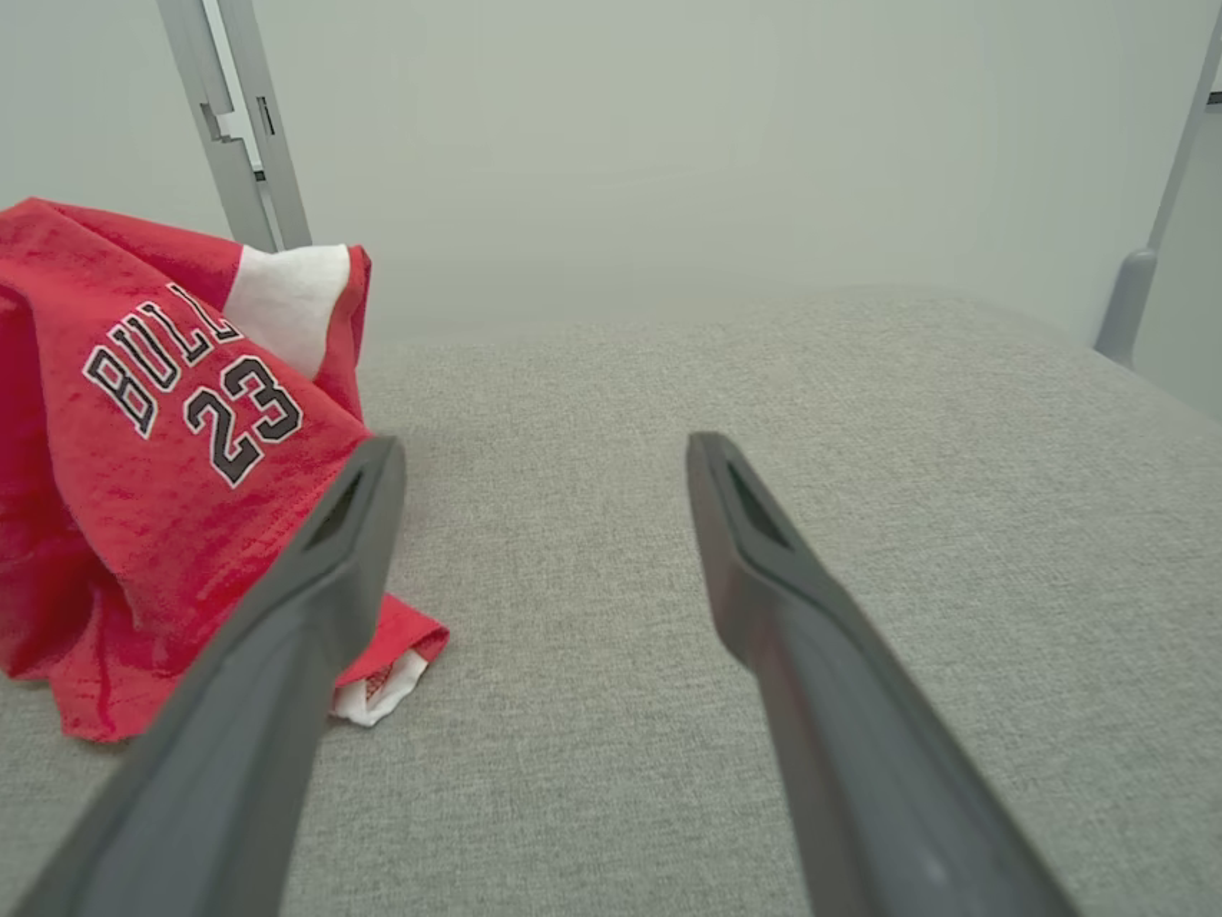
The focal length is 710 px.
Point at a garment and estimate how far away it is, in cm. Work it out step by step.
Position in the image: (133, 427)
Edge pixels: (79, 736), (155, 224)
Span in pixels = sqrt((155 - 79)^2 + (736 - 224)^2) = 518 px
Actual span: about 16.2 cm
Depth = focal length * actual span / span in pixels = 710 * 16.2 / 518 = 22.2 cm
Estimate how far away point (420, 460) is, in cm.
33.4
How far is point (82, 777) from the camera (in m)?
0.212
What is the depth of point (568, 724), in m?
0.215
